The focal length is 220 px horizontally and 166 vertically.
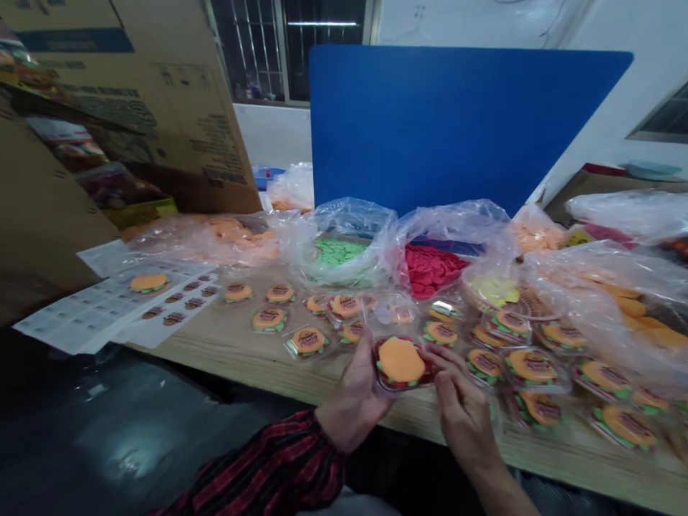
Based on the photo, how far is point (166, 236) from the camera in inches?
22.63

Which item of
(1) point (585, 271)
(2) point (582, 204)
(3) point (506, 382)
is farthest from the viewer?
(2) point (582, 204)

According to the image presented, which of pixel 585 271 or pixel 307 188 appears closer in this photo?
pixel 585 271

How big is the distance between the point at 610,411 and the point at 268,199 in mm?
1157

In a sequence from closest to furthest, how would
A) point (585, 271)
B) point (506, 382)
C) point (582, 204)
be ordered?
point (506, 382) → point (585, 271) → point (582, 204)

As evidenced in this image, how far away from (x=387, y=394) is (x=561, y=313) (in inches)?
17.86

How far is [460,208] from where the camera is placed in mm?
431

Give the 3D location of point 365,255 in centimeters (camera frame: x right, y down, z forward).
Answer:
(5.1, -0.7, 51.6)

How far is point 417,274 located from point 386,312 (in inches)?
9.72

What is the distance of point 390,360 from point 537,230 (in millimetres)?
799

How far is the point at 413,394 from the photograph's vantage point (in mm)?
364

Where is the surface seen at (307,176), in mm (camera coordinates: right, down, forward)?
(-124, -373, 780)

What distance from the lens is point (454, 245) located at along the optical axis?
67.6 centimetres

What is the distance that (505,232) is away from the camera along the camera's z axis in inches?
18.64

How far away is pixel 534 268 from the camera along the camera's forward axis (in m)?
0.543

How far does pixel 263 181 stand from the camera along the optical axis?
940mm

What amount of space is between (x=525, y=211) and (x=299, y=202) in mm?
830

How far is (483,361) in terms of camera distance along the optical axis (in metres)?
0.385

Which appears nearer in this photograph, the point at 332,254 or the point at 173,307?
the point at 173,307

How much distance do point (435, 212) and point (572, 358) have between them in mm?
439

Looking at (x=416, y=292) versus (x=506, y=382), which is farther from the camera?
(x=416, y=292)

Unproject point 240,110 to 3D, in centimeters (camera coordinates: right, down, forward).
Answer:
(-93.6, -177.4, 206.5)

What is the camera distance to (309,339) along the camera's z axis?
15.81 inches
